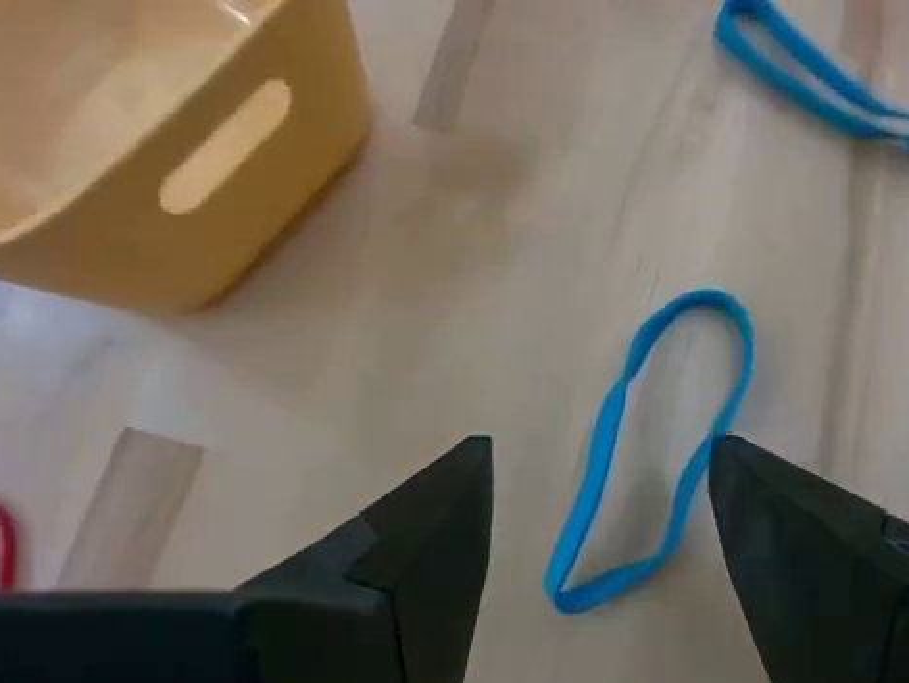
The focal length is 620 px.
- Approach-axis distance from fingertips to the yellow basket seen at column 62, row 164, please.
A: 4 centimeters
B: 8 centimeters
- B
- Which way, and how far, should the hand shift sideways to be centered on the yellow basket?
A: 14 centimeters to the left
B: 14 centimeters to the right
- A
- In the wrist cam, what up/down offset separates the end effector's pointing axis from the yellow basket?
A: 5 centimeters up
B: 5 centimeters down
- A
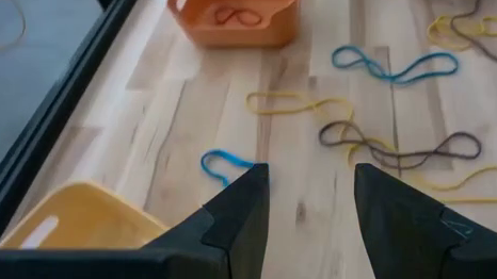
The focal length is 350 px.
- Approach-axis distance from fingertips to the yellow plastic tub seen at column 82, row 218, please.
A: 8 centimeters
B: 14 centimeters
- B
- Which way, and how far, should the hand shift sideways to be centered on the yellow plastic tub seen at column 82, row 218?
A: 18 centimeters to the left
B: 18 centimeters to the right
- A
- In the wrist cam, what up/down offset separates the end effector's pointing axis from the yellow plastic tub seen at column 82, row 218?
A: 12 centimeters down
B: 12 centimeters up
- A
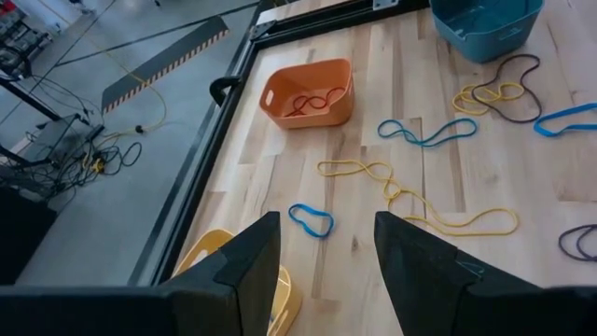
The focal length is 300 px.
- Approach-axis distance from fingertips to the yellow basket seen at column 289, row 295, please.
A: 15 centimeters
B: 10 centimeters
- A
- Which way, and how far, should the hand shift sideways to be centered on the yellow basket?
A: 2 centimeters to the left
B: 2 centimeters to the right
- A
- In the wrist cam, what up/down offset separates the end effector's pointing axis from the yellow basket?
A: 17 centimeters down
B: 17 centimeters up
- A
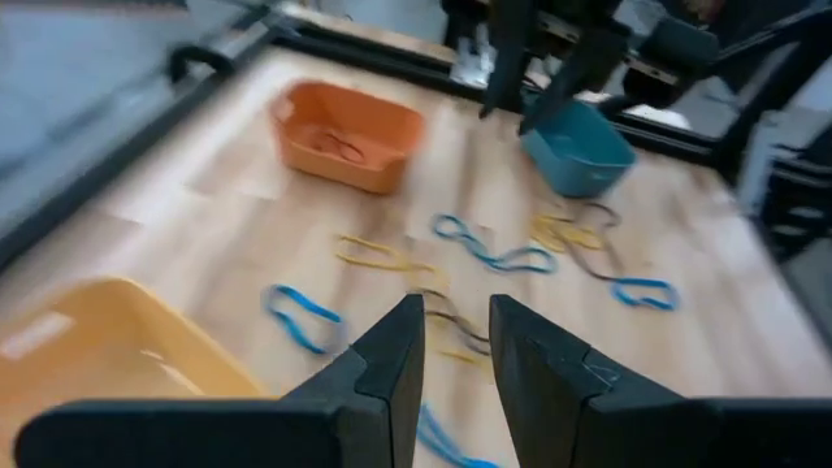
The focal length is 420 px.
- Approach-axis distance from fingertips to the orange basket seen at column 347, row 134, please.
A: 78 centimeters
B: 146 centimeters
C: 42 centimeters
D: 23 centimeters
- C
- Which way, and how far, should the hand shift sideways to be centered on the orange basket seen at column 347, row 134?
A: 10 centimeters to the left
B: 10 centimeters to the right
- A
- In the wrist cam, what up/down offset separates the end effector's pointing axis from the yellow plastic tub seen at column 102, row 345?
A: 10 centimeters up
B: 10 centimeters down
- B
